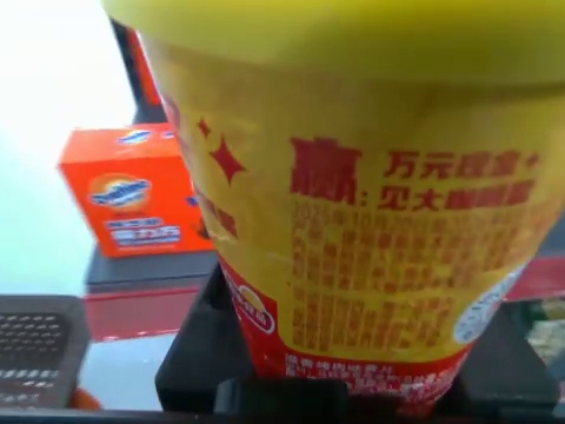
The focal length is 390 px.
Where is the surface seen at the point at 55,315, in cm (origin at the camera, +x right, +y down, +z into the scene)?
(-20.6, 9.4, 35.9)

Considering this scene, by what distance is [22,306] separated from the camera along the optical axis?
364 mm

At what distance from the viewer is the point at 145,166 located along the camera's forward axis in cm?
24.6

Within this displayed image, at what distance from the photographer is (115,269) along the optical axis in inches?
11.76

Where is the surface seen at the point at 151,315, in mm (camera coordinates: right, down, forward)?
(-98, 77, 292)

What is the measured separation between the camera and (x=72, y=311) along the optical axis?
14.16 inches

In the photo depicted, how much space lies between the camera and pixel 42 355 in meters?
0.372

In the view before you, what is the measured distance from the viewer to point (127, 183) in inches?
9.96

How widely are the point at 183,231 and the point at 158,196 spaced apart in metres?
0.036

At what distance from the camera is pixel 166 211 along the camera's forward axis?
272 mm

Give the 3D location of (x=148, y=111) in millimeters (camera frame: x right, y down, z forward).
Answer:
(-157, -119, 463)

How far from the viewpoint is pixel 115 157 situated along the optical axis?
0.797ft

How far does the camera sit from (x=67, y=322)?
1.170 ft
